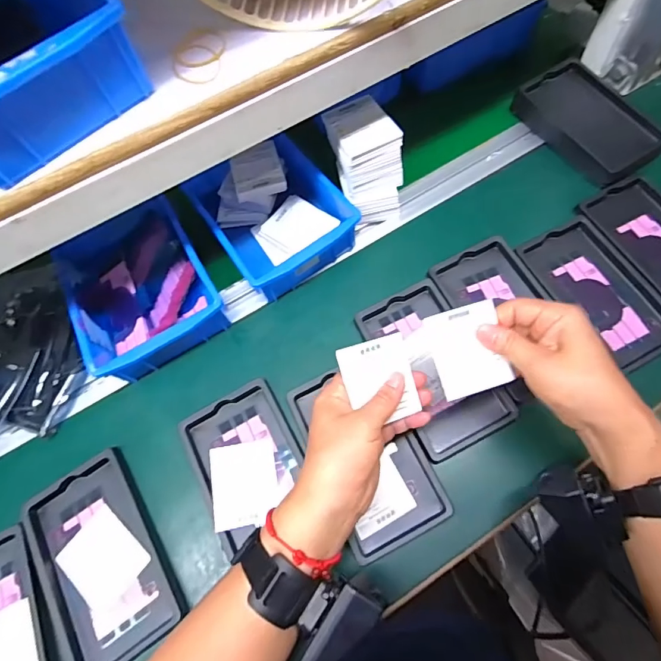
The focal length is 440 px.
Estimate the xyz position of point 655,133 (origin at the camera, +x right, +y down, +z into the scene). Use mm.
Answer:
(371, -225, 471)

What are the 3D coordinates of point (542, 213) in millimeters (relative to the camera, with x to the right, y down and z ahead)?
(241, -134, 483)

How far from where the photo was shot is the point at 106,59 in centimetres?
25.2

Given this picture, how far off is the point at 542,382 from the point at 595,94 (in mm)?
423

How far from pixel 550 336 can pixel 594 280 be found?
180 millimetres

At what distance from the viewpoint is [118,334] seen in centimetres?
46.6

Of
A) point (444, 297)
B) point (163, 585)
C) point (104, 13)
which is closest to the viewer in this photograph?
point (104, 13)

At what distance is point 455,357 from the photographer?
354mm

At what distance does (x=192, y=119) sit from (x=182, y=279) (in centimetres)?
20.6

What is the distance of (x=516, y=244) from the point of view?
0.474 meters

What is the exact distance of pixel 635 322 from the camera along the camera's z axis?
436 mm

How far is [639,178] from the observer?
0.478 m

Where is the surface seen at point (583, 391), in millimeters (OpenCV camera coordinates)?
(175, 40, 308)

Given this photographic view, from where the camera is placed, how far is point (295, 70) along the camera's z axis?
0.987 feet

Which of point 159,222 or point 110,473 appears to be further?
point 159,222

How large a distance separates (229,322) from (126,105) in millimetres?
238

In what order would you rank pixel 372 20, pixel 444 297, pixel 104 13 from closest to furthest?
pixel 104 13
pixel 372 20
pixel 444 297

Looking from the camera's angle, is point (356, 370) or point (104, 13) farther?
point (356, 370)

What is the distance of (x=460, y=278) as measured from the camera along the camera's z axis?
468mm

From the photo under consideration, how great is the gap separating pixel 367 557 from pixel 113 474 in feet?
0.789

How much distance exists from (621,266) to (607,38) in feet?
0.950

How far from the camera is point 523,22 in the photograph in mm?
549
